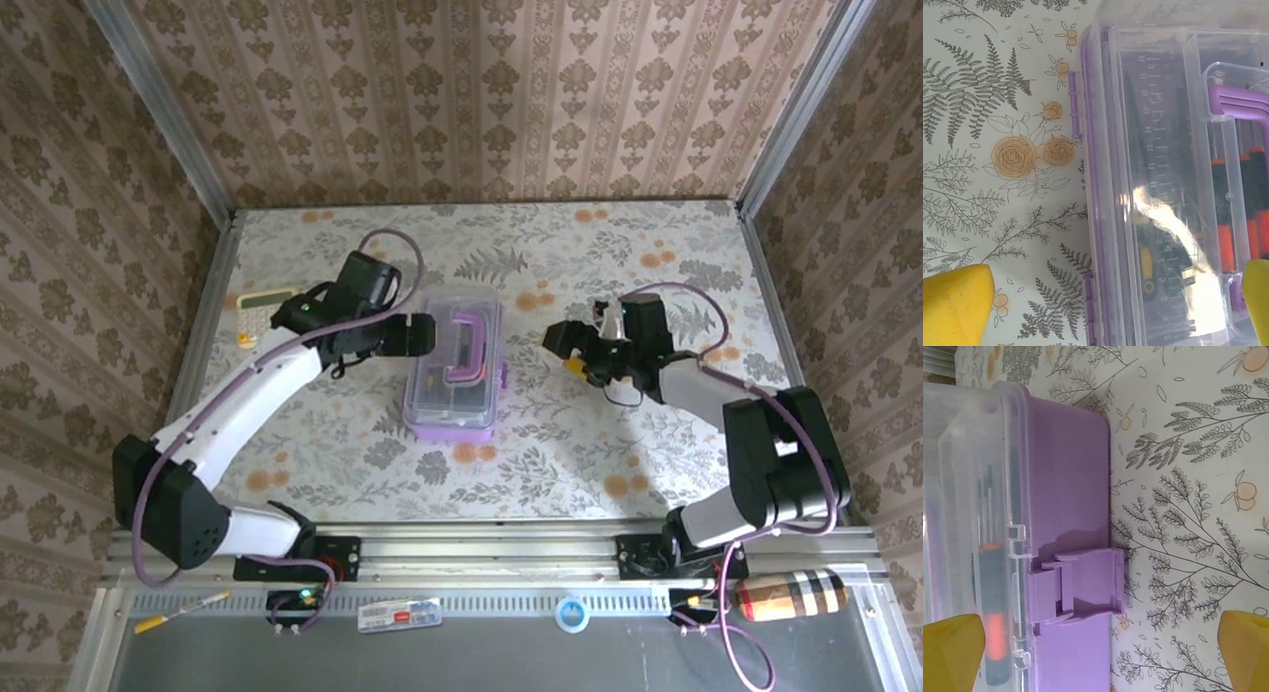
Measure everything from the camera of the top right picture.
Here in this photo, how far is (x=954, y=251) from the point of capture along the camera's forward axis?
10.00 inches

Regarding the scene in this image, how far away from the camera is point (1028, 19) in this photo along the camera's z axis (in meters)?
0.278

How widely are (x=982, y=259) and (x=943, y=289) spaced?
196mm

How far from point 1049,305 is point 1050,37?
0.839 ft

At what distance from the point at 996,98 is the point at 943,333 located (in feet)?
0.762

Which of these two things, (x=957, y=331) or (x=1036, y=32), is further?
(x=1036, y=32)

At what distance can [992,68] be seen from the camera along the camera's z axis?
0.270 m

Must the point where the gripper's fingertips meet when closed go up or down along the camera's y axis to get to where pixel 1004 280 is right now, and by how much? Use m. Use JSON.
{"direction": "down", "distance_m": 0.062}

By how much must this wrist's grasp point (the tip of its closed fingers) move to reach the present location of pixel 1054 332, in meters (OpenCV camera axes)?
(-0.045, 0.111, 0.165)

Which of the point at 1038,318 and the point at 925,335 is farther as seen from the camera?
the point at 1038,318

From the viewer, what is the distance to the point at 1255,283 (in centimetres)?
8.4

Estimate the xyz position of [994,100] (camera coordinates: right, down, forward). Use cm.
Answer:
(-9.5, -6.8, 26.8)

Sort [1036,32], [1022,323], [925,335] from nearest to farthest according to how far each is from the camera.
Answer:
1. [925,335]
2. [1022,323]
3. [1036,32]

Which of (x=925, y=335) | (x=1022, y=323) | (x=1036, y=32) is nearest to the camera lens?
(x=925, y=335)

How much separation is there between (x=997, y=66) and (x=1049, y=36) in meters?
0.059

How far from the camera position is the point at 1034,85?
27.4 cm

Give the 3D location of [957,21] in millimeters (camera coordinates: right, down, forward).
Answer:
(-130, -142, 270)

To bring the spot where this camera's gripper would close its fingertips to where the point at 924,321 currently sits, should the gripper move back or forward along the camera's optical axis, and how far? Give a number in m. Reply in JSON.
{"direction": "back", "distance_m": 0.028}

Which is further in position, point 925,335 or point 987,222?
point 987,222

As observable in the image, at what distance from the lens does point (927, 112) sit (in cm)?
26.1

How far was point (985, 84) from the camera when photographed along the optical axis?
0.269 m

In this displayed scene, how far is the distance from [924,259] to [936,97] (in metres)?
0.145

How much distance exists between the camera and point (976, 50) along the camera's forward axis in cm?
27.0

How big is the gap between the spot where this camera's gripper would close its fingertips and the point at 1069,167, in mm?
185

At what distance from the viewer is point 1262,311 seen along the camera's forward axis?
8.0 cm

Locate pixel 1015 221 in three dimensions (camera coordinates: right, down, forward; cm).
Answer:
(-7.3, 4.5, 26.2)

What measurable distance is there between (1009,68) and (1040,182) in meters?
0.114
